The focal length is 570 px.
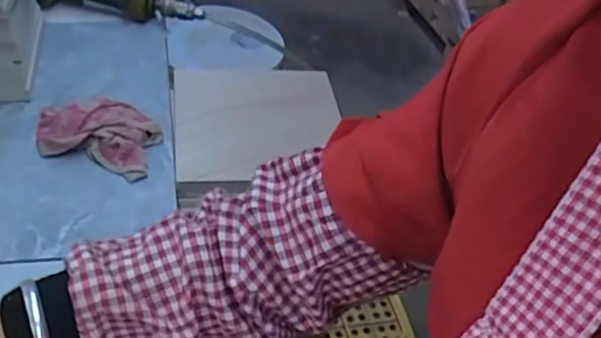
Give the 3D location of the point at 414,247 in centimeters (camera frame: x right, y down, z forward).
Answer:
(6.1, 4.2, 31.1)

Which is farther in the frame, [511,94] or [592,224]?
[511,94]

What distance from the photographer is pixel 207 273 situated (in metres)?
0.346

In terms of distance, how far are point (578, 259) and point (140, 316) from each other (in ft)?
0.777

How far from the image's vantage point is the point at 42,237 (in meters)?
0.500

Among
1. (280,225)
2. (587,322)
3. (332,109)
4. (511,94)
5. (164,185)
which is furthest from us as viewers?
(332,109)

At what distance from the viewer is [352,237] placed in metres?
0.312

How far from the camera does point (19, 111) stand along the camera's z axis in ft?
2.022

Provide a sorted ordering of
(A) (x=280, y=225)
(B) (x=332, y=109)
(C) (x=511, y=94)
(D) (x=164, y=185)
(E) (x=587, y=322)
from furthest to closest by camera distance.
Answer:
(B) (x=332, y=109) → (D) (x=164, y=185) → (A) (x=280, y=225) → (C) (x=511, y=94) → (E) (x=587, y=322)

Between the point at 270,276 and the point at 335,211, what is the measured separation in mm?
71

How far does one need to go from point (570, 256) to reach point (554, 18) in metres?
0.086

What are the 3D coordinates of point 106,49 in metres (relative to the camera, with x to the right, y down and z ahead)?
(-0.252, -0.155, 0.732)

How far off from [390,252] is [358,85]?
70.47 inches

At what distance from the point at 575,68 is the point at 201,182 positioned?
0.401 m

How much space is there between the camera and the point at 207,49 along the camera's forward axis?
1.334m

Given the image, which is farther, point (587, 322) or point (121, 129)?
point (121, 129)

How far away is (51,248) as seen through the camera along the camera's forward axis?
0.493 m

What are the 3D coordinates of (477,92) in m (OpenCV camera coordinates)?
(0.074, -0.032, 0.249)

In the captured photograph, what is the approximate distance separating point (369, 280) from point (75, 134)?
368 millimetres

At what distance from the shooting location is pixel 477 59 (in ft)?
0.840

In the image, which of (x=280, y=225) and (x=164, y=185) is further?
(x=164, y=185)

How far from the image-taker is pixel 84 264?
1.103 feet

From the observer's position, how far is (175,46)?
4.066 feet
